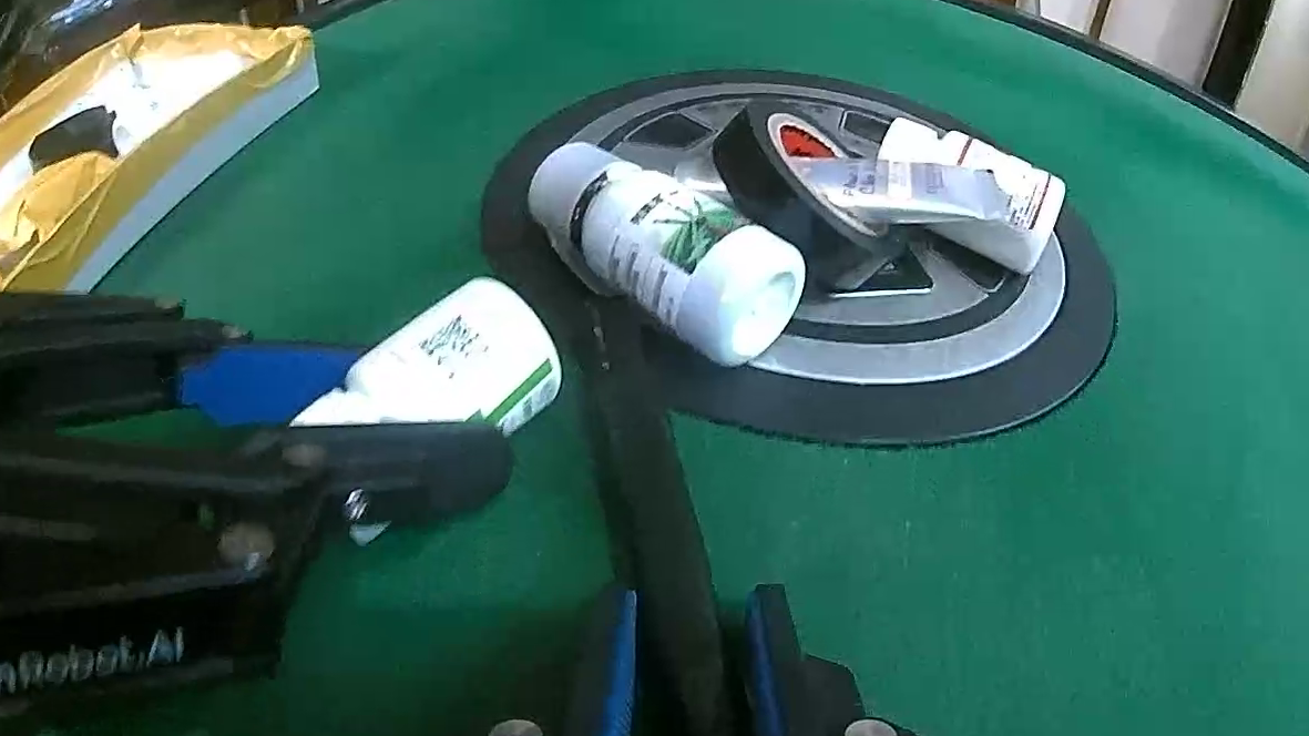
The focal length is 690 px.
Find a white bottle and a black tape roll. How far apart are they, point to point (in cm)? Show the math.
White bottle: at (722, 284), depth ≈ 15.8 cm
Black tape roll: at (845, 248), depth ≈ 17.7 cm
Difference in the image plane ≈ 3.8 cm
Depth difference = 17.7 - 15.8 = 1.9 cm
Total distance = √(difference in the image plane² + depth difference²) = √(3.8² + 1.9²) = 4.2 cm
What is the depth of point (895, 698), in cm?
12.8
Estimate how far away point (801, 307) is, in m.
0.196
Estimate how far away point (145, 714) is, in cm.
11.3
